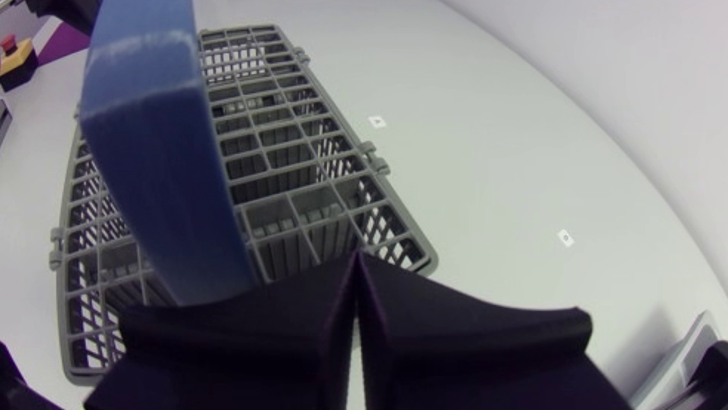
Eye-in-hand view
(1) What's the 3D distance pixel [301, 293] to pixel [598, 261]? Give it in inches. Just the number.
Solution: 13.2
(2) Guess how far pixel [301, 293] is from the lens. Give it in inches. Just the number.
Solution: 2.5
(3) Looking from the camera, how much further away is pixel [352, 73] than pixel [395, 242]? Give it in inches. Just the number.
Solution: 11.2
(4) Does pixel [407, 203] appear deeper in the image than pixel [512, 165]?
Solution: No
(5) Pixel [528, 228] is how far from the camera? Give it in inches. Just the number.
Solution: 11.7
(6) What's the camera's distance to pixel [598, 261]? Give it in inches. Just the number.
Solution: 11.1
